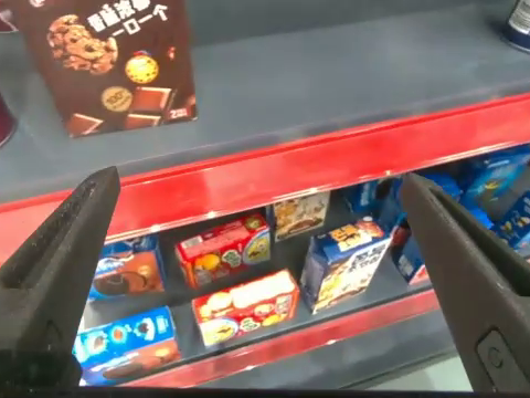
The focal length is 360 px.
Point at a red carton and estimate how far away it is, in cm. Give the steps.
Location: (216, 253)
Edge pixels: (182, 266), (269, 233)
Apparent span = sqrt((269 - 182)^2 + (266 - 233)^2) = 93 px
Real span ≈ 15.7 cm
Distance = focal length * real span / apparent span = 360 * 15.7 / 93 = 60.8 cm
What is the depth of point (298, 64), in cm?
32.5
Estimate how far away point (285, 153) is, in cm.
26.5
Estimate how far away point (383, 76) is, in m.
0.312
